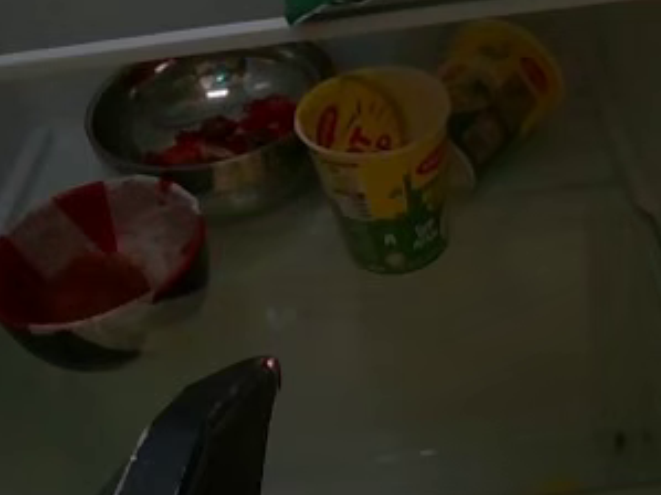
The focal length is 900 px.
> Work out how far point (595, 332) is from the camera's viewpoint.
55.5cm
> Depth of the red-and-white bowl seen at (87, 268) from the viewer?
54.9cm
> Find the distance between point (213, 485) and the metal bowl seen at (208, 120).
55.8cm
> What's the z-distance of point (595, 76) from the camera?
58.9cm
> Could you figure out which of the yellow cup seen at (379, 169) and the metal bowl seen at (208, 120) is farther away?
the metal bowl
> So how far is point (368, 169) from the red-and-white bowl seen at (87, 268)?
18.9cm
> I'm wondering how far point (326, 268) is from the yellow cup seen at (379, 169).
11.4cm
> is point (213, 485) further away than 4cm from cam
yes
